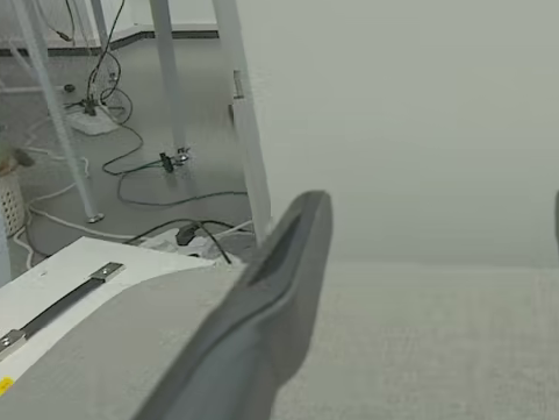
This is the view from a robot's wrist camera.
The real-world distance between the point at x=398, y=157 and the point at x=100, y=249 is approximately 0.51 meters.
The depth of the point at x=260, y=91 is 0.68 meters.
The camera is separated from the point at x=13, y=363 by 0.74 meters.
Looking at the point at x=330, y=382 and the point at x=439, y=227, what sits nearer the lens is the point at x=330, y=382.
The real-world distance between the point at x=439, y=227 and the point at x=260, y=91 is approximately 0.27 meters.
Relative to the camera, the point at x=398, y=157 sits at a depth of 0.65 meters.
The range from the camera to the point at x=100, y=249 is 0.95 meters.
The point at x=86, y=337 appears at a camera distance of 0.47 meters.
